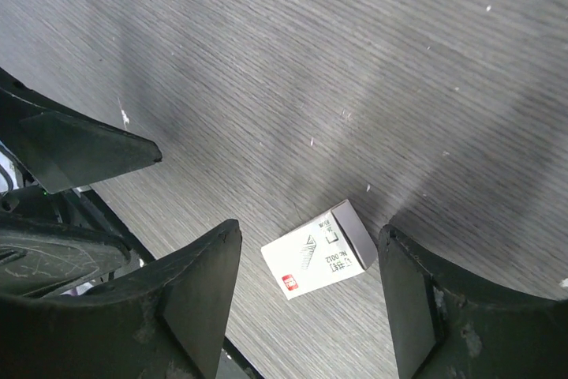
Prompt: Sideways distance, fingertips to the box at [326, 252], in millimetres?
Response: Right: 8 millimetres.

